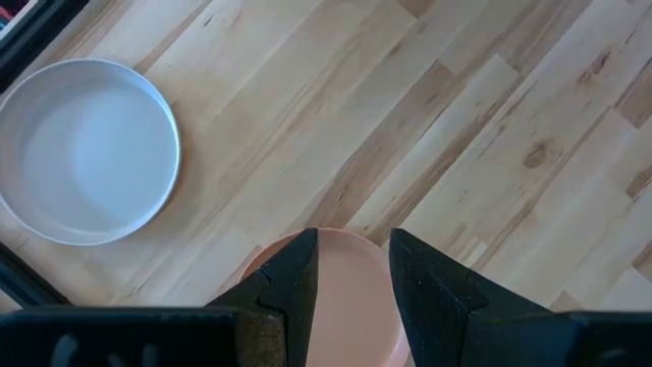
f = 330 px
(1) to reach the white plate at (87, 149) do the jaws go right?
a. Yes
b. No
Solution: b
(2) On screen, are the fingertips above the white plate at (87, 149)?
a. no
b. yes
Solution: a
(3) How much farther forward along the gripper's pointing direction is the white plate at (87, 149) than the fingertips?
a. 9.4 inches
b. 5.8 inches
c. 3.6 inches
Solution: a
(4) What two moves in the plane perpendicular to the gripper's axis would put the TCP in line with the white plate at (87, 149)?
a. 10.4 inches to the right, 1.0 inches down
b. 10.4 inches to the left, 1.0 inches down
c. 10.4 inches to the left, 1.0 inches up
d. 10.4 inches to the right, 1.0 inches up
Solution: b
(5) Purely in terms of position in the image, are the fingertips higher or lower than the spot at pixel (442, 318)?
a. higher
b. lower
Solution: a
